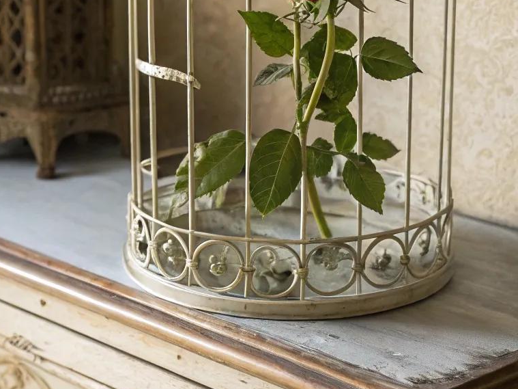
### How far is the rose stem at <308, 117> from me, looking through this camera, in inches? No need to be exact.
48 in.

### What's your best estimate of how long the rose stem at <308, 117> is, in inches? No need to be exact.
6 in.

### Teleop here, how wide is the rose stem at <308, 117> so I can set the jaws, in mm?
6 mm.

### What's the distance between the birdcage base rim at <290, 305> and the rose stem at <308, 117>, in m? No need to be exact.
0.13 m.

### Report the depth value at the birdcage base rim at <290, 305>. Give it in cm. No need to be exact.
125 cm.

